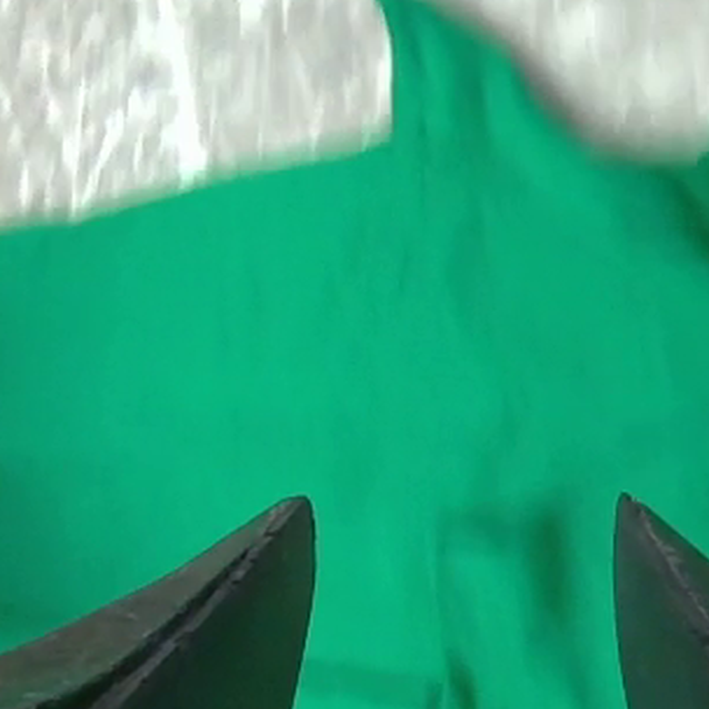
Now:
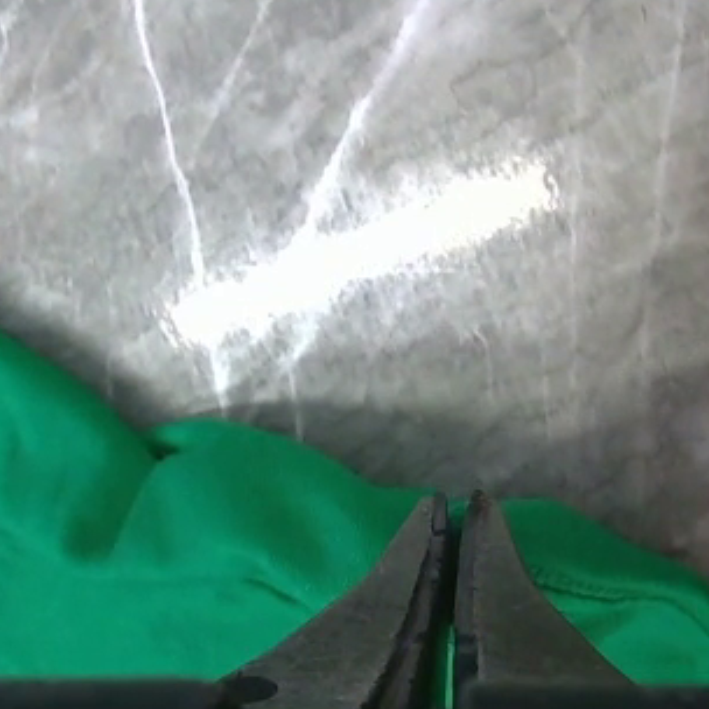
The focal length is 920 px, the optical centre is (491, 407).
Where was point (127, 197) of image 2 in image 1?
out of view
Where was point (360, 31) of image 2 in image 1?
out of view
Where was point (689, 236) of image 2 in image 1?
out of view
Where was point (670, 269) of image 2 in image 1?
out of view
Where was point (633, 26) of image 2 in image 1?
out of view
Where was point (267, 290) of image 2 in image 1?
out of view
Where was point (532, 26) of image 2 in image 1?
out of view
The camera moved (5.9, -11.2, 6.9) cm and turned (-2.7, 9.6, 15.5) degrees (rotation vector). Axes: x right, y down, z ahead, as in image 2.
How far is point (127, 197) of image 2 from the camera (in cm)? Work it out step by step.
Match in image 1: out of view, so can't triangulate
Estimated depth ≈ 21.0 cm
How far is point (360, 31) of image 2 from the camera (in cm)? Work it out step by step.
Match in image 1: out of view, so can't triangulate
Estimated depth ≈ 18.4 cm
